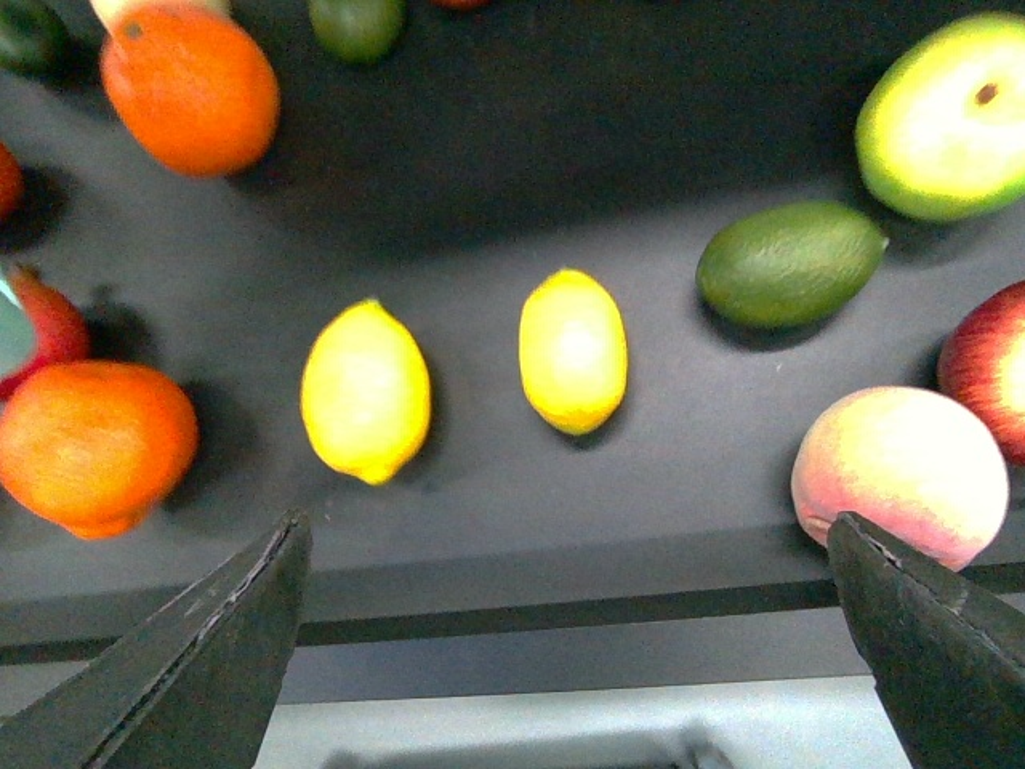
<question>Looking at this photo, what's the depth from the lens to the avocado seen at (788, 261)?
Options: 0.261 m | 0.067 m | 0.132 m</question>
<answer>0.261 m</answer>
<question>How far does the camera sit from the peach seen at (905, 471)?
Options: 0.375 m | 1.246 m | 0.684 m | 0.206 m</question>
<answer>0.206 m</answer>
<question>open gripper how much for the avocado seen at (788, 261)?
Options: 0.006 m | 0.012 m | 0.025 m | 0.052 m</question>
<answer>0.052 m</answer>
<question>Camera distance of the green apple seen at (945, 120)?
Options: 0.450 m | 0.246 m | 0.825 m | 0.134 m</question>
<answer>0.246 m</answer>
